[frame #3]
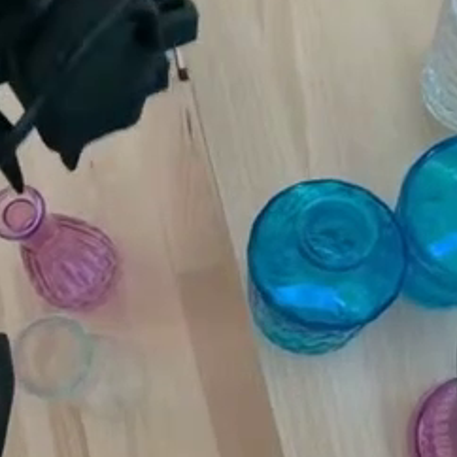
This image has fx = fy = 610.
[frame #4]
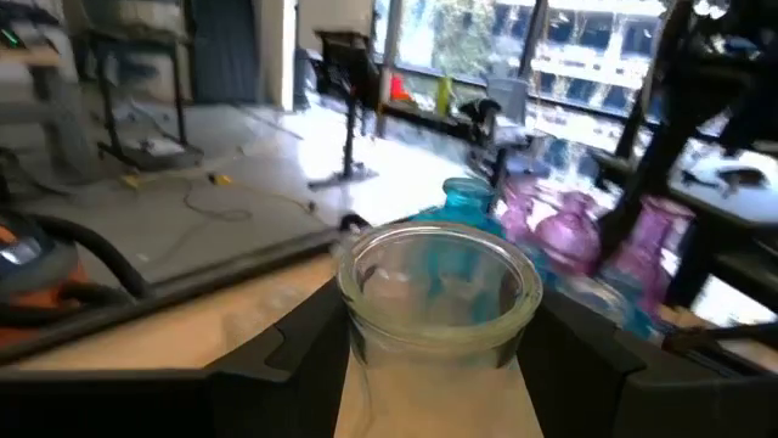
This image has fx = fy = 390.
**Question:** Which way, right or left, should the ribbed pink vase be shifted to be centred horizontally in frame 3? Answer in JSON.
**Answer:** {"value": "right"}

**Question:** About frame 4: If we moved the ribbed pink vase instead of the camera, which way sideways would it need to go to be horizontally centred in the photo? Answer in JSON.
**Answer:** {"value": "left"}

